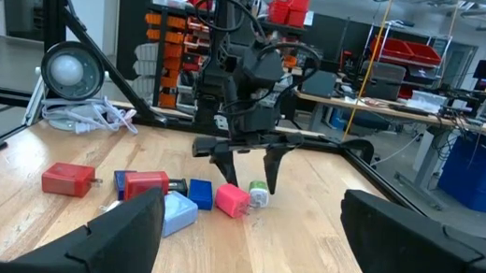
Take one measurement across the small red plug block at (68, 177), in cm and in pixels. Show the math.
Actual size ≈ 4.6 cm
Edges: (66, 195), (70, 164)
Size in the image = √((70 − 66)² + (195 − 164)²) = 31 px
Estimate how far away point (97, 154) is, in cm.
54.9
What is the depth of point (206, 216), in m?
0.422
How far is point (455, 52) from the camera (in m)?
4.189
